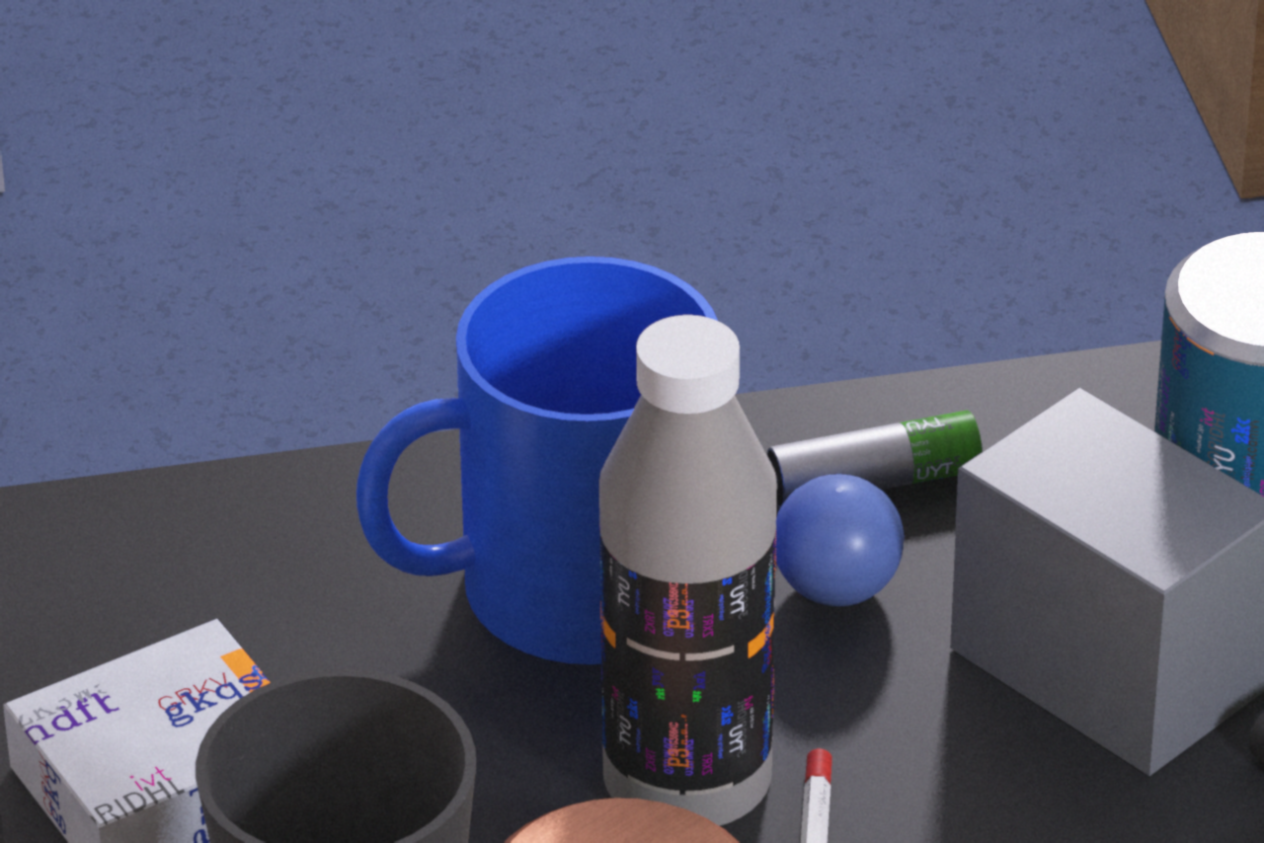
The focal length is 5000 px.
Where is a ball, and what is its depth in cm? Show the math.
Location: (838, 540)
Endpoints: (839, 475), (839, 605)
Size in pixels = 605 - 475 = 130 px
True size ~ 4.2 cm
Distance from the camera = focal length * true size / size in pixels = 5000 * 4.2 / 130 = 161.5 cm
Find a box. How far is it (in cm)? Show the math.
Location: (1111, 579)
Endpoints: (1033, 701), (1191, 454)
Size in pixels = sqrt((1191 - 1033)**2 + (701 - 454)**2) = 293 px
True size ~ 9.5 cm
Distance from the camera = focal length * true size / size in pixels = 5000 * 9.5 / 293 = 162.1 cm
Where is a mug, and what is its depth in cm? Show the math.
Location: (529, 452)
Endpoints: (468, 599), (585, 256)
Size in pixels = sqrt((585 - 468)**2 + (599 - 256)**2) = 362 px
True size ~ 11.9 cm
Distance from the camera = focal length * true size / size in pixels = 5000 * 11.9 / 362 = 164.4 cm
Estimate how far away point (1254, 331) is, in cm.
154.9
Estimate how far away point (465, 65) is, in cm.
345.9
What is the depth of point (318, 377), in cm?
319.4
